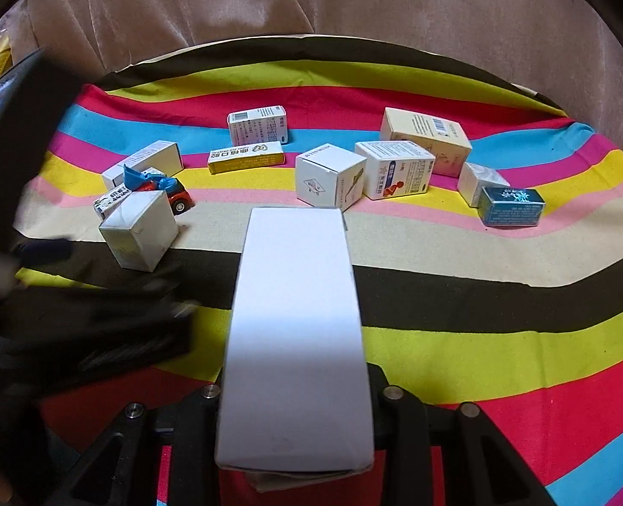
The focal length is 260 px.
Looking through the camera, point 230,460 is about 0.048 m away.
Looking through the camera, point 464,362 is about 0.119 m away.
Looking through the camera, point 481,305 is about 0.147 m away.
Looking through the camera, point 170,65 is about 0.282 m away.
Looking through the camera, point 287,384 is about 0.063 m away.
